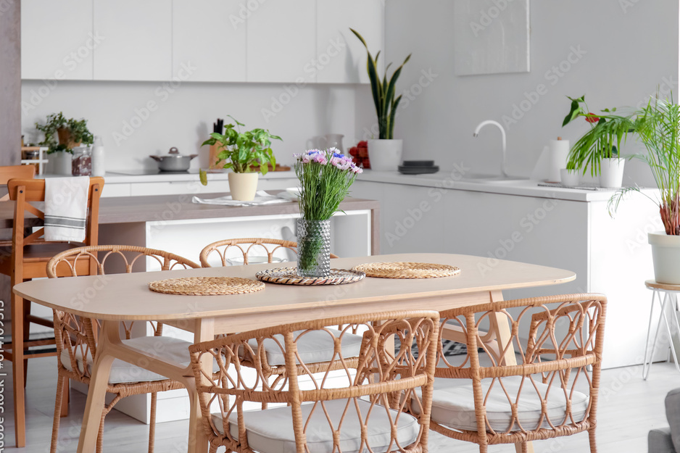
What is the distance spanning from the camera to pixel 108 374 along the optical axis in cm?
263

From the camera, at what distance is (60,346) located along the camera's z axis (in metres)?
2.77

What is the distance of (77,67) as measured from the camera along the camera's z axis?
5.58 meters

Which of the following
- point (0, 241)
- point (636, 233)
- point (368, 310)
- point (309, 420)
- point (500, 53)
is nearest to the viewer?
point (309, 420)

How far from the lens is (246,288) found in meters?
2.40

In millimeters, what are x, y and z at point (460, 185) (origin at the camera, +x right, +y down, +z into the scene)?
(691, -232, 5117)

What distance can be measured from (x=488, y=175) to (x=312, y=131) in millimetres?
1651

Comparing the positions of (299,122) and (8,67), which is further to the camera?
(299,122)

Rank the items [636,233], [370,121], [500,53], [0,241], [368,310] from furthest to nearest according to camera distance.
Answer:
[370,121]
[500,53]
[636,233]
[0,241]
[368,310]

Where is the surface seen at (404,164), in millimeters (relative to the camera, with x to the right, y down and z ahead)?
(418, -401, 5829)

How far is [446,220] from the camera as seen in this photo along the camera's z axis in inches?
207

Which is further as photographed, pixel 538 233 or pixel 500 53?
pixel 500 53

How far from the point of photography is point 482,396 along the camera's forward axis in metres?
2.24

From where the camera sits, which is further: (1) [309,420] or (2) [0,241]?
(2) [0,241]

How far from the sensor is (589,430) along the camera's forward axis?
2.36 metres

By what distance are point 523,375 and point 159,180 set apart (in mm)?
3923

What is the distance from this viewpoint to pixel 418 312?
2036 mm

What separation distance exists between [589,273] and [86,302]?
281cm

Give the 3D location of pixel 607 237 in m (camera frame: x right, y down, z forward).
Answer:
(1.32, 0.05, 4.40)

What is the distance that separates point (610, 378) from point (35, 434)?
2.63 m

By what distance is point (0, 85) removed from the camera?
15.4ft

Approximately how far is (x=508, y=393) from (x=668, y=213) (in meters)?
2.22

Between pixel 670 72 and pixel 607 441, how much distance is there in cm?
206
